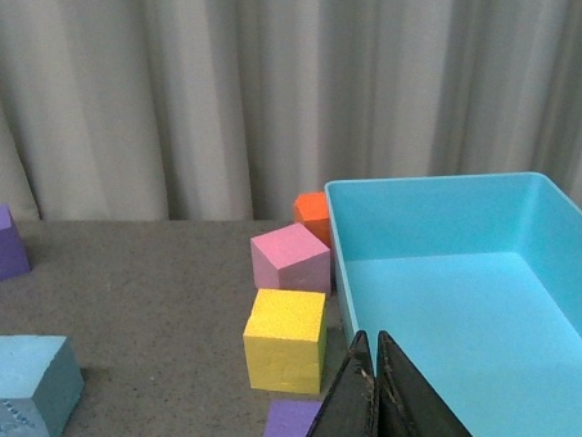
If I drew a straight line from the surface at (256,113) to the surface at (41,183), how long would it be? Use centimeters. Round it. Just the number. 30
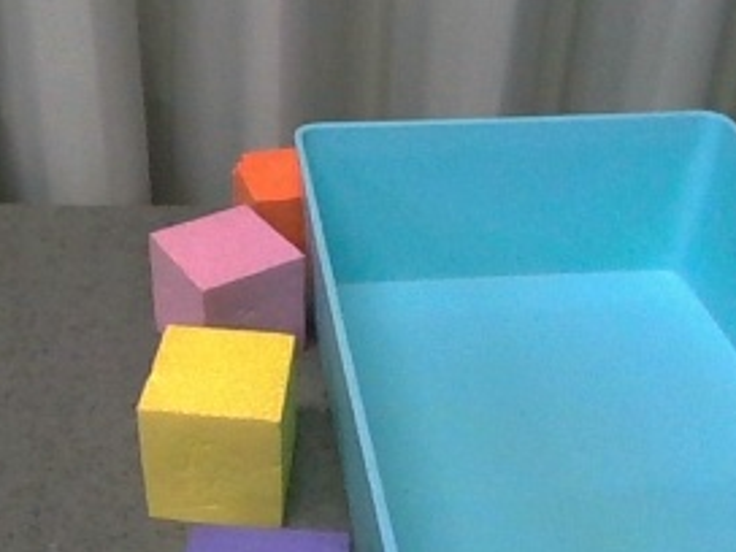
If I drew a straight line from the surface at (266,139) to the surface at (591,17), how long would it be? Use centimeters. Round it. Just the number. 23
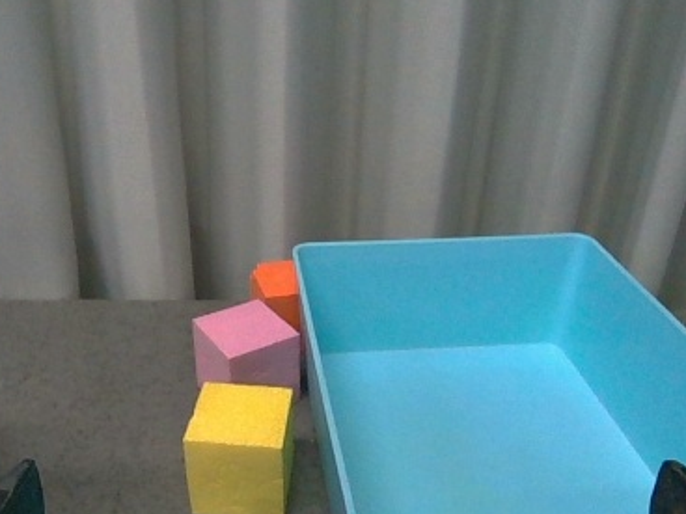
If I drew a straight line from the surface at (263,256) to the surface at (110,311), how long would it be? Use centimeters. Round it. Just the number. 16
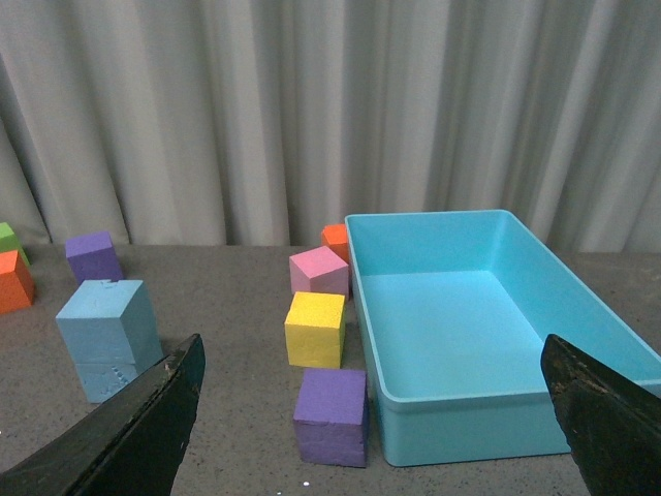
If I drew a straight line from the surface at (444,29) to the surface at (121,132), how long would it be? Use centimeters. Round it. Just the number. 51
